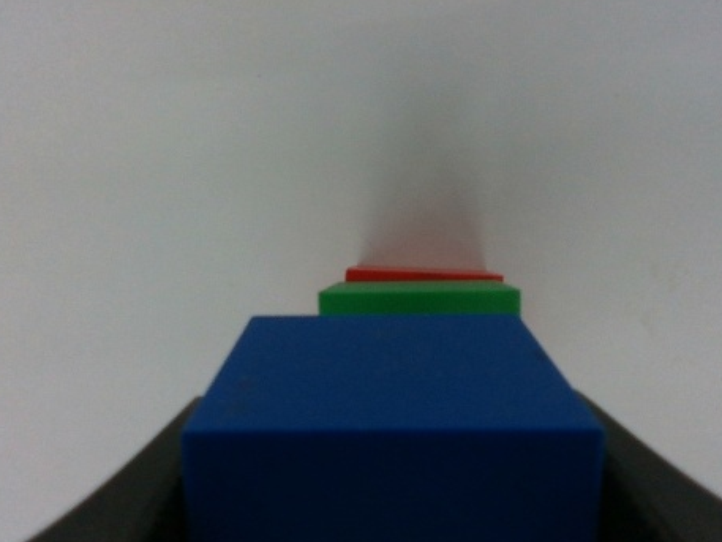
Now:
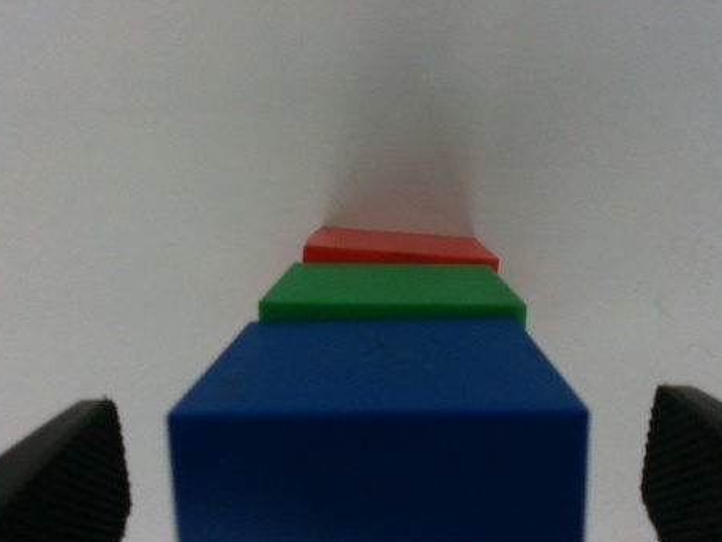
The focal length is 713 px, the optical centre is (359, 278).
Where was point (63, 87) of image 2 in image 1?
[145, 158]
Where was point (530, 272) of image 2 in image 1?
[533, 298]
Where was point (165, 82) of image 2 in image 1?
[226, 152]
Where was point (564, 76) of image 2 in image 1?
[553, 136]
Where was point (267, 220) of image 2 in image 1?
[311, 261]
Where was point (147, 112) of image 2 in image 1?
[212, 176]
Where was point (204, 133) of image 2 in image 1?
[258, 191]
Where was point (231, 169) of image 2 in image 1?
[281, 220]
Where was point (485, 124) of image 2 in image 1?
[490, 176]
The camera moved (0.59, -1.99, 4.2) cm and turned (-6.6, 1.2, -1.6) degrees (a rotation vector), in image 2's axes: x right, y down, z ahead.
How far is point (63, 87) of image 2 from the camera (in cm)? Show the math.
In image 1: (145, 158)
Lens distortion: small
Without the rotation = (145, 158) rotated by (6.6, -1.2, 1.6) degrees = (127, 64)
Parallax in x = 127 - 63 = 64 px
Pixels from centre = 127 - 359 = -232 px
Depth = (focal length * move right - pixels from centre * move ahead) / parallax = (713 * 0.59 - (-232) * 4.2) / 64 = (420.67 - (-974.4)) / 64 = 1395.07 / 64 = 21.8 cm
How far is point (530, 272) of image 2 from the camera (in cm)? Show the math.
In image 1: (533, 298)
Lens distortion: small
Without the rotation = (533, 298) rotated by (6.6, -1.2, 1.6) degrees = (518, 220)
Parallax in y = 220 - 272 = -52 px
Pixels from centre = 220 - 278 = -58 px
Depth = (focal length * move down - pixels from centre * move ahead) / parallax = (713 * (-1.99) - (-58) * 4.2) / (-52) = (-1418.87 - (-243.6)) / (-52) = -1175.27 / (-52) = 22.6 cm
